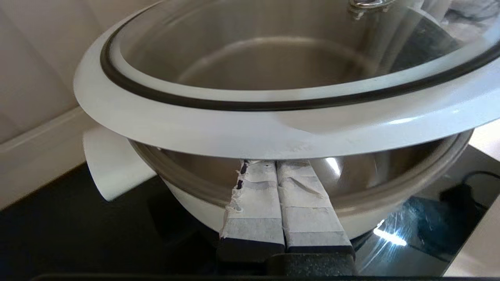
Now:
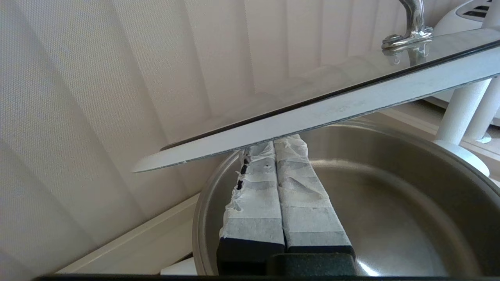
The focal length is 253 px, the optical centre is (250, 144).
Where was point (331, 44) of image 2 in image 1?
out of view
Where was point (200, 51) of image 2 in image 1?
out of view
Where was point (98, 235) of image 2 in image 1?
[20, 119]
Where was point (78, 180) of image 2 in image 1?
out of view
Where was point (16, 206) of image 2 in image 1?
out of view
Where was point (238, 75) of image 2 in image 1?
out of view
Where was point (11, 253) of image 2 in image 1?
out of view
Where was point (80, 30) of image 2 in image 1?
out of view
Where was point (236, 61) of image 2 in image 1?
out of view
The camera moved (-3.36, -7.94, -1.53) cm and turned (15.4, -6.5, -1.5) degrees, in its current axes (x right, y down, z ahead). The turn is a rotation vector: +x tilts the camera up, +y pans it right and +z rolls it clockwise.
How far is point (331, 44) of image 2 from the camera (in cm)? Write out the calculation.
Same point in image 1: out of view, so can't triangulate
Depth by eye ~ 44.3 cm
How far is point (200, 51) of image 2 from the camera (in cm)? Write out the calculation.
Same point in image 1: out of view, so can't triangulate
Depth by eye ~ 31.6 cm
